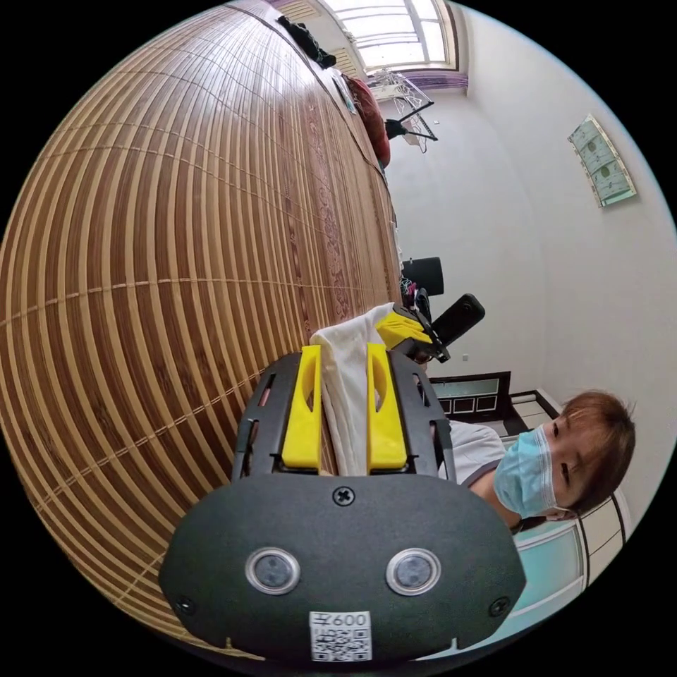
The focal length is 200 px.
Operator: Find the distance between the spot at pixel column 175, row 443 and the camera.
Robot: 9.2 cm.
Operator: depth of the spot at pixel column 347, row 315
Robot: 40.2 cm.
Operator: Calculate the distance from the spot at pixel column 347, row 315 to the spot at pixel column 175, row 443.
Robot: 35.5 cm.
